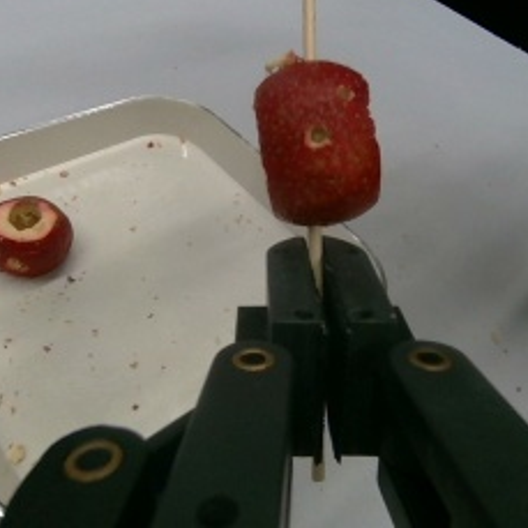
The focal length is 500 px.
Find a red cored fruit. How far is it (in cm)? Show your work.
Position in the image: (28, 231)
Endpoints: (27, 197), (27, 275)
Apparent span = 275 − 197 = 78 px
Real span ≈ 2.8 cm
Depth = focal length × real span / apparent span = 500 × 2.8 / 78 = 17.9 cm
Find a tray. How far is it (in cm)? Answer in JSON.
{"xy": [72, 349], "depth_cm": 16.5}
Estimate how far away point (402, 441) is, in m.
0.069
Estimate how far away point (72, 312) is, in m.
0.173
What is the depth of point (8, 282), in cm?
17.6
